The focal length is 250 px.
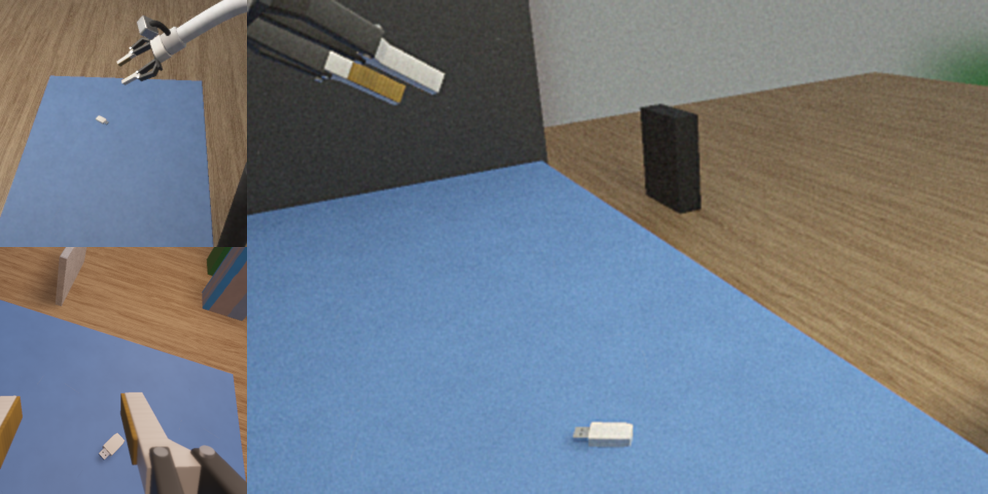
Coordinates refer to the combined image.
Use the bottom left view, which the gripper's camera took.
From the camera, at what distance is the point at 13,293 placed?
146.4 centimetres

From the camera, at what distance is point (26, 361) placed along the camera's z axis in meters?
0.425

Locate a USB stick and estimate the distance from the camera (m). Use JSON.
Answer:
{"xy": [111, 446], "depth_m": 0.382}

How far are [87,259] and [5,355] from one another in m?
1.659

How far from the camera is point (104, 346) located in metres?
0.491

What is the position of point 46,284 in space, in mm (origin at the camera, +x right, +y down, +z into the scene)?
(-508, -567, 1584)

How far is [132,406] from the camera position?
0.118 metres

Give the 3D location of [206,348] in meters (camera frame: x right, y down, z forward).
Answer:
(0.511, -0.139, 1.655)

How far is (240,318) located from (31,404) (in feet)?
6.041

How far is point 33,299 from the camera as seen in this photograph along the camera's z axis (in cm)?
148.1

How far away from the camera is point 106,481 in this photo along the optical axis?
36.2 cm

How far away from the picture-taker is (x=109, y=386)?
0.447 metres

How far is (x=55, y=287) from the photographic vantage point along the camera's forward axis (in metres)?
1.591
